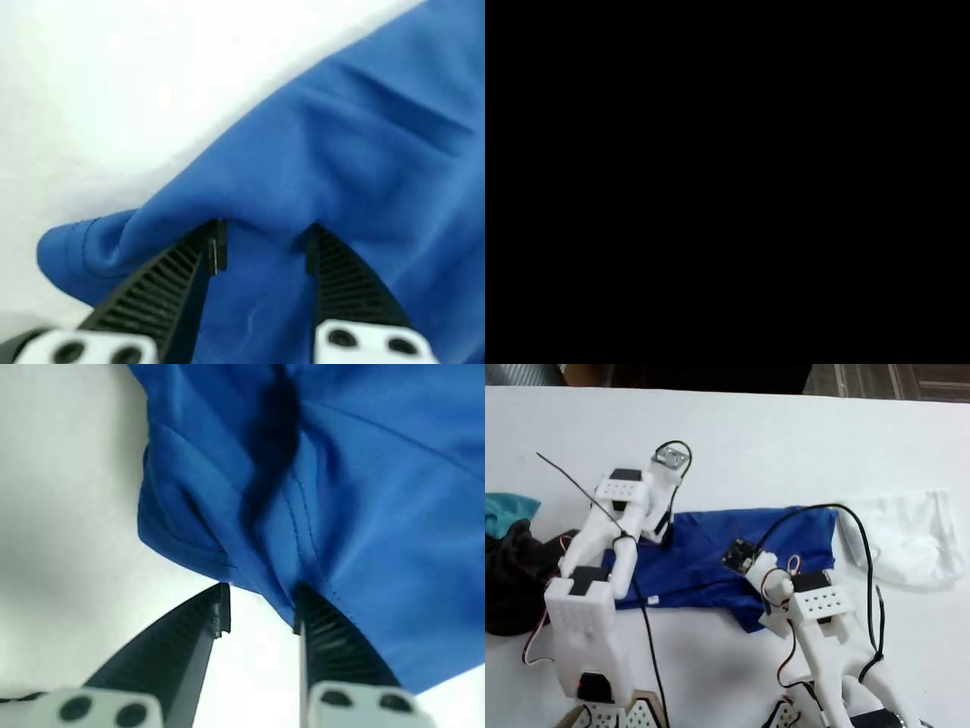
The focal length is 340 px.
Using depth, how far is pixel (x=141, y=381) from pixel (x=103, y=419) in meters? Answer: About 0.019 m.
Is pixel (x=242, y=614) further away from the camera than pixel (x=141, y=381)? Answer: Yes.
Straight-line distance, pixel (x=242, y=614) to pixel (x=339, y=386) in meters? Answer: Looks like 0.092 m.
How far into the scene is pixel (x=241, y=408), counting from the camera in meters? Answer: Looks like 0.114 m.
